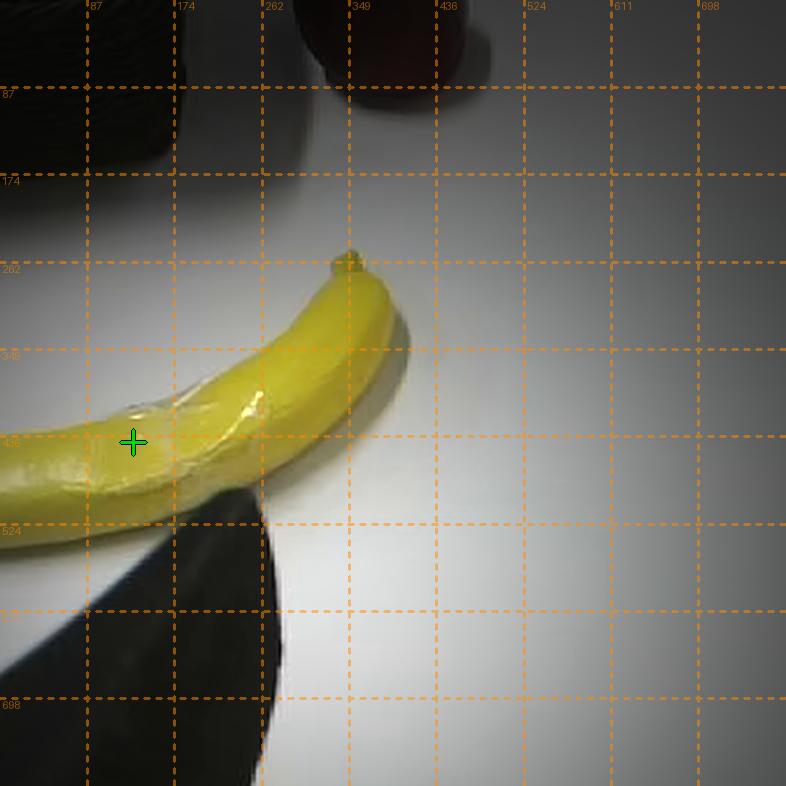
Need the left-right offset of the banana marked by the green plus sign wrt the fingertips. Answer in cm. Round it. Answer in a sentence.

To be in line with the banana marked by the green plus sign, the fingertips should slide 13 cm to the left.

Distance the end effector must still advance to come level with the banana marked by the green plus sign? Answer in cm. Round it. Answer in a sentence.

The forward distance from the fingertips along the tool axis to the banana marked by the green plus sign is 23 cm.

